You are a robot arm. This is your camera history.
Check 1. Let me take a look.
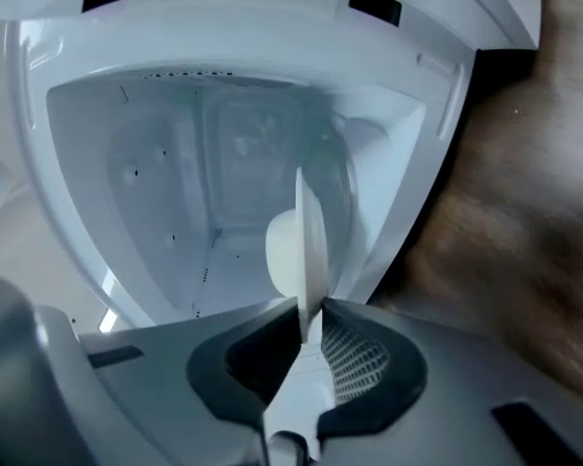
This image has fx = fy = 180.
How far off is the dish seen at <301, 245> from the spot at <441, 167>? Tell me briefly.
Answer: Around 11.1 cm.
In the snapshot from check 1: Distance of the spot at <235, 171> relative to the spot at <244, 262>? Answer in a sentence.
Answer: My estimate is 17.8 cm.
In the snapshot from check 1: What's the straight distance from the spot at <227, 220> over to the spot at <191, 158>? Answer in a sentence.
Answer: It comes to 16.3 cm.
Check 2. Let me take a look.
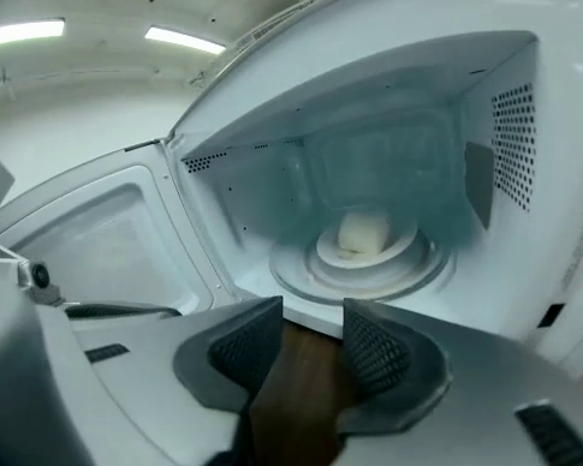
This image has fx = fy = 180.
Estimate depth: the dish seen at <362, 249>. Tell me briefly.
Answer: Estimated at 20.4 cm.
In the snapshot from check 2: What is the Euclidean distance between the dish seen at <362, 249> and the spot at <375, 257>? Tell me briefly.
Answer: 2.3 cm
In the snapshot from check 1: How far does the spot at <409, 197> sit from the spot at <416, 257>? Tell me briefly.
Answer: Roughly 6.3 cm.
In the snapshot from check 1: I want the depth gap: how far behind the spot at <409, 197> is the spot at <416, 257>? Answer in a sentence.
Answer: The spot at <416, 257> is farther by 3.5 cm.
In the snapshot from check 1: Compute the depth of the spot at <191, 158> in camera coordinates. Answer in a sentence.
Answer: The depth is 26.3 cm.
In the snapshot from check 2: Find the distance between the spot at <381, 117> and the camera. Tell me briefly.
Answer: Depth: 24.1 cm.
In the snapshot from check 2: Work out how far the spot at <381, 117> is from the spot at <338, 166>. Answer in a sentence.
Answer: I'd say 13.2 cm.
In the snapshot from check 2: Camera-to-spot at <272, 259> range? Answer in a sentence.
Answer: I'd estimate 28.6 cm.
